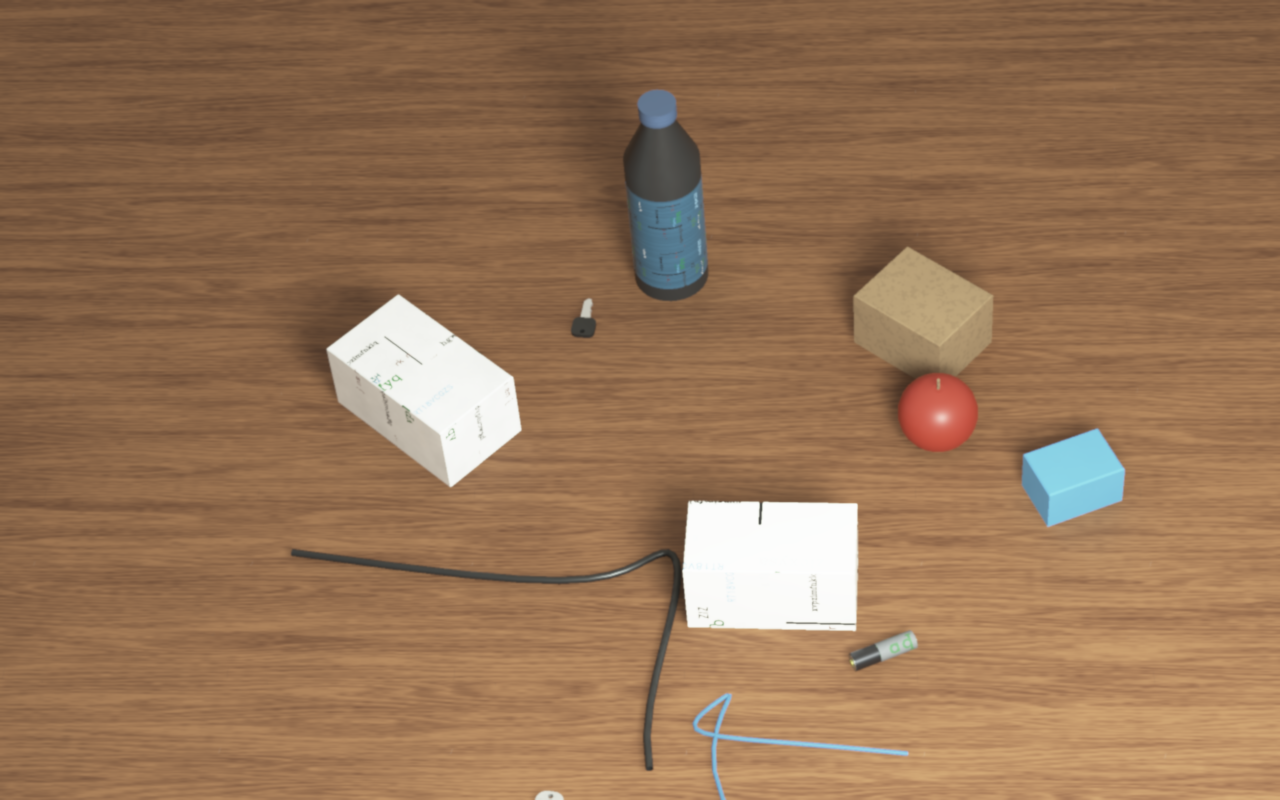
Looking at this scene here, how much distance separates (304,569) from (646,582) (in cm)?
26.5

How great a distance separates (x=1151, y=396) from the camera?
2.29 meters

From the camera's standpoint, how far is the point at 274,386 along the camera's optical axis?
235.8cm

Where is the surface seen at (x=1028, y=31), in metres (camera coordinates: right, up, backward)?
(0.344, 0.326, -2.569)

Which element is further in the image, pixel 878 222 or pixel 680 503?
pixel 878 222

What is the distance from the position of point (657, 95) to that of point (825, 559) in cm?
40.2

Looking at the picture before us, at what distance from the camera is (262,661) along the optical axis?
218.0 centimetres

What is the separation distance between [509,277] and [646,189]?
181 millimetres

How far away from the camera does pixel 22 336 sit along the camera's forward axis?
7.915 ft

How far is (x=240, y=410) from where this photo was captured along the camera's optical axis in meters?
2.34

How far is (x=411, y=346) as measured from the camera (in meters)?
2.29

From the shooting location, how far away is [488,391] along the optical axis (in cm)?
225.1

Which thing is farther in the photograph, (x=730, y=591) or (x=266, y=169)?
(x=266, y=169)

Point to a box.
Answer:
[424,390]

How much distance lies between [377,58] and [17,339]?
42.6 centimetres

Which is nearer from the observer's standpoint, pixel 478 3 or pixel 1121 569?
pixel 1121 569

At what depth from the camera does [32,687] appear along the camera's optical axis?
217.9 centimetres

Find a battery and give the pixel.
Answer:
(883,650)

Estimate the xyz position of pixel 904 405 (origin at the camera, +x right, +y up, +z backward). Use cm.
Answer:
(20.4, -0.4, -224.2)
